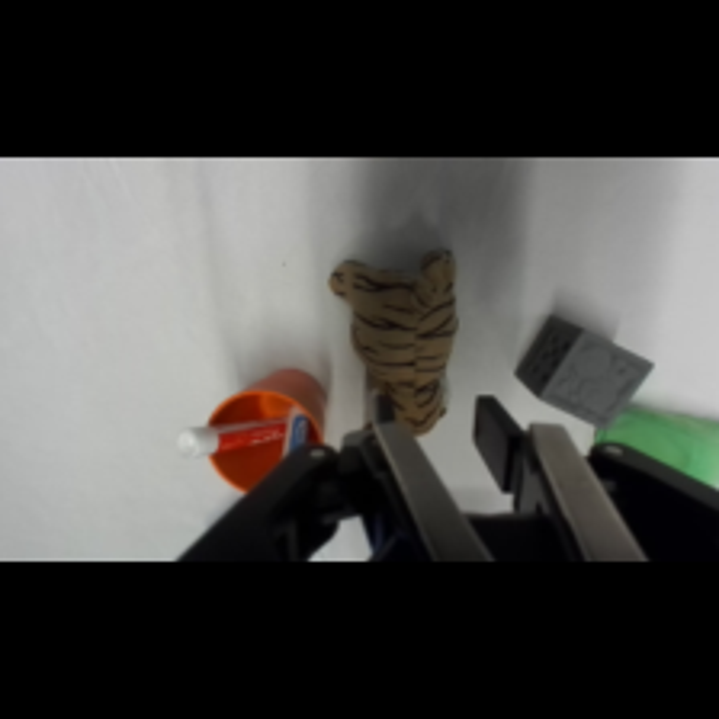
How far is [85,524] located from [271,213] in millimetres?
365

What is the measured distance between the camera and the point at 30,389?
0.36 m

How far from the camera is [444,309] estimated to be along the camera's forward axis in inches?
11.23

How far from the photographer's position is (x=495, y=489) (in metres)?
0.35

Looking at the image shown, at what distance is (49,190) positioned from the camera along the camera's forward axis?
30.4 cm

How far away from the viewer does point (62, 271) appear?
1.057ft

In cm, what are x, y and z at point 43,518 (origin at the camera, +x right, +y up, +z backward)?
(-32.5, -15.8, -39.7)

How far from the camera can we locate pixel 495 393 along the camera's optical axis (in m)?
0.33

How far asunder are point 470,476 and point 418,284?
0.19 meters

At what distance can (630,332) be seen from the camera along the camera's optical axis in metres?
0.31

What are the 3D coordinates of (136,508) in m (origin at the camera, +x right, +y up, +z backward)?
(-0.223, -0.144, -0.386)

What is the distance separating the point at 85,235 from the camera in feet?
1.03

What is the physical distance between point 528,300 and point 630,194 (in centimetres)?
10.0

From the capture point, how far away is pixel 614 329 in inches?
12.17

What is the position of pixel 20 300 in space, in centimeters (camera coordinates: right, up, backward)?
(-29.0, 5.5, -33.2)

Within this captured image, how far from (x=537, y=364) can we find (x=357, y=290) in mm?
148

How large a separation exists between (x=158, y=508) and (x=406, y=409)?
27.4 cm

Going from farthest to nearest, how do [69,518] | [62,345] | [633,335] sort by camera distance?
[69,518] → [62,345] → [633,335]

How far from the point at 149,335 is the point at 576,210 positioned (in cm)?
35.5

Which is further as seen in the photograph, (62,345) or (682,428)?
(62,345)

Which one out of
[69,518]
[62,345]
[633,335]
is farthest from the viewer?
[69,518]

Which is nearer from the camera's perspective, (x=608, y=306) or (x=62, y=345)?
(x=608, y=306)

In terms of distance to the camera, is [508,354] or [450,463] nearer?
[508,354]
